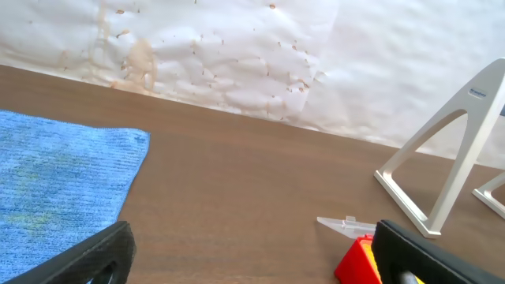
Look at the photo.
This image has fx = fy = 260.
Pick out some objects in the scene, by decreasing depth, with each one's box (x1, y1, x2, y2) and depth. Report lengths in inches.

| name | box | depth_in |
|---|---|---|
| clear plastic lid | [317, 216, 376, 239] | 15.0 |
| white plastic stand | [374, 58, 505, 238] | 14.6 |
| blue cloth | [0, 110, 149, 282] | 11.8 |
| red and yellow box | [335, 234, 382, 284] | 10.7 |

